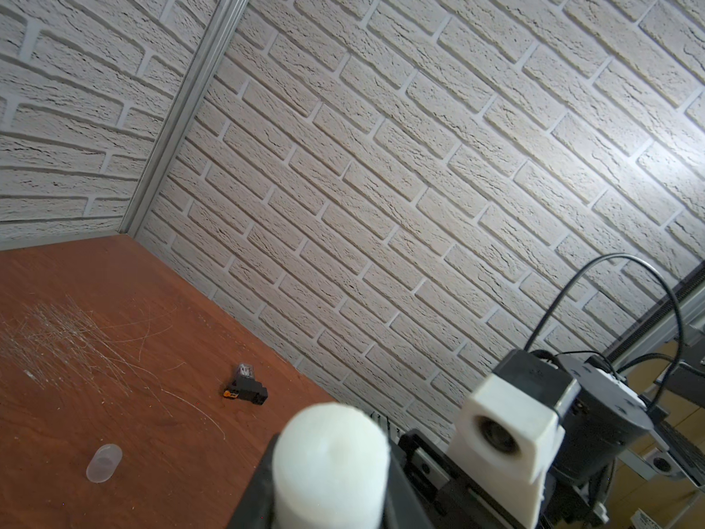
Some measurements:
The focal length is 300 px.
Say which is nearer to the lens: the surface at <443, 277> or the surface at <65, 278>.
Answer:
surface at <65, 278>
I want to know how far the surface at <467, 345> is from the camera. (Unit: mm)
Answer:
689
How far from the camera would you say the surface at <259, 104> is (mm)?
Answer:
619
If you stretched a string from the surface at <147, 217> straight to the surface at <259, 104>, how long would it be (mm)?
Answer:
369
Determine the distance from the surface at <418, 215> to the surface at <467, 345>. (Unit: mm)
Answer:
298
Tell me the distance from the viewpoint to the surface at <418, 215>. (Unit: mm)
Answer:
636
